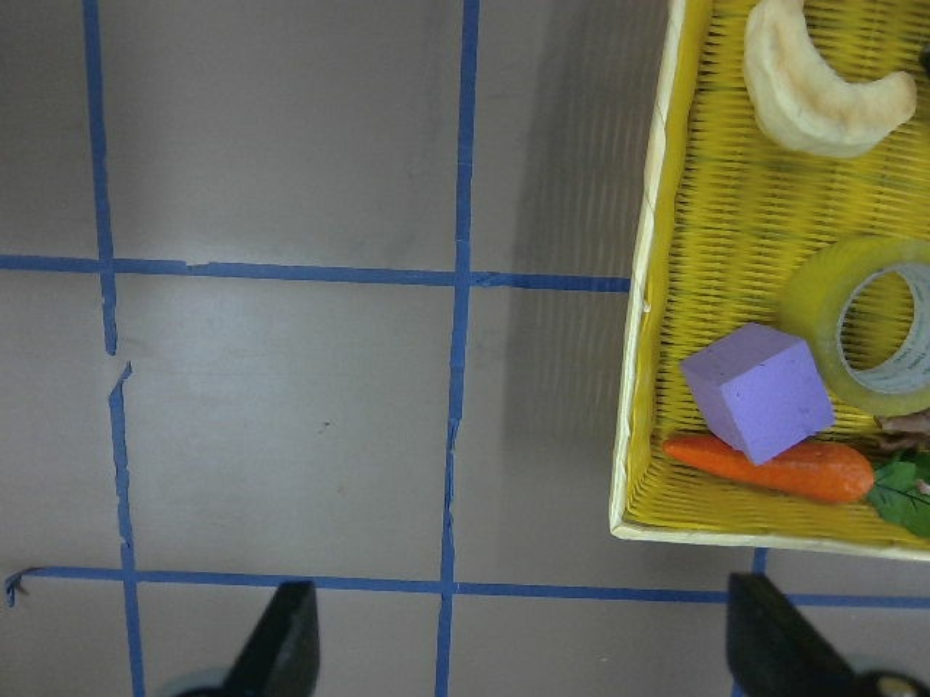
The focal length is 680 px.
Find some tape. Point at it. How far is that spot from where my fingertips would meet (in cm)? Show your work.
Where the fingertips would meet: at (517, 593), depth ≈ 16.0 cm
Tape: at (824, 286), depth ≈ 42.6 cm
Forward = object depth - fingertip depth = 42.6 - 16.0 = 26.6 cm
Right of the fingertips ≈ 21.4 cm
Down from the fingertips ≈ -9.9 cm
Straight-line distance = √(forward² + right² + down²) = √(26.6² + 21.4² + (-9.9)²) = 35.5 cm
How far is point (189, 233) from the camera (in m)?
0.47
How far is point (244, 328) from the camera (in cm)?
48.1
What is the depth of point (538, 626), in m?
0.53
